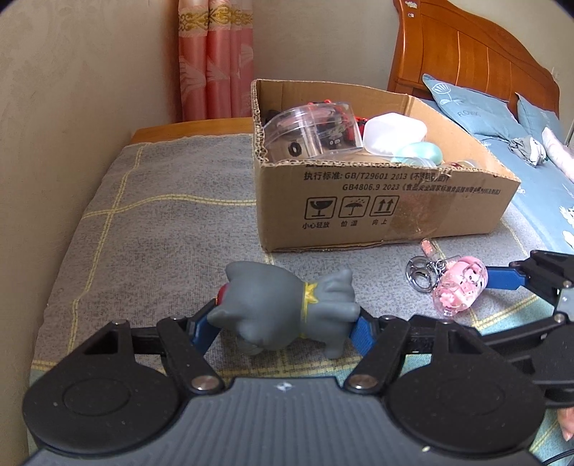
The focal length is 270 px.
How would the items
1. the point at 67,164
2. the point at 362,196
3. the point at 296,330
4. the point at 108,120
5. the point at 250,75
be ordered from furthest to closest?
1. the point at 250,75
2. the point at 108,120
3. the point at 67,164
4. the point at 362,196
5. the point at 296,330

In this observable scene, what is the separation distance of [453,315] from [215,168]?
26.0 cm

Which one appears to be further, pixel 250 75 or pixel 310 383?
pixel 250 75

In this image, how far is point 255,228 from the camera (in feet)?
0.70

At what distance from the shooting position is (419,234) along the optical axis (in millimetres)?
208

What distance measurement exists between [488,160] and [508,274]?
0.463 ft

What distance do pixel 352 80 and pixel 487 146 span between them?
748mm

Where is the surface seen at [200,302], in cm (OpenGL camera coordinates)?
(-5.4, -4.0, -16.5)

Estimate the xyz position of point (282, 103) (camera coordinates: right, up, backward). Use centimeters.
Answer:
(-0.2, 19.2, -33.8)

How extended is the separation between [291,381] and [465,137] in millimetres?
326

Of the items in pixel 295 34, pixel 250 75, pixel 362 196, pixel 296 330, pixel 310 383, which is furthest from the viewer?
pixel 295 34

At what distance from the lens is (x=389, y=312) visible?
0.17 metres

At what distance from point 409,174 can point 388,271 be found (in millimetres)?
77

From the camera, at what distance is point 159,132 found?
0.34 m

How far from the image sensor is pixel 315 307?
0.12 metres

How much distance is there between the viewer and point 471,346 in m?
0.07

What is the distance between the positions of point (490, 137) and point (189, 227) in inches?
48.85

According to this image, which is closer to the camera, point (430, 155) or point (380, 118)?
point (430, 155)

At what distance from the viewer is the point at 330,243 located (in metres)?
0.20

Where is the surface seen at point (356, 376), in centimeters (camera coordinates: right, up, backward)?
(1.9, -3.6, -6.2)

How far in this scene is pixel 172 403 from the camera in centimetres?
5.0

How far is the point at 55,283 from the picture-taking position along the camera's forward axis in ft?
0.53
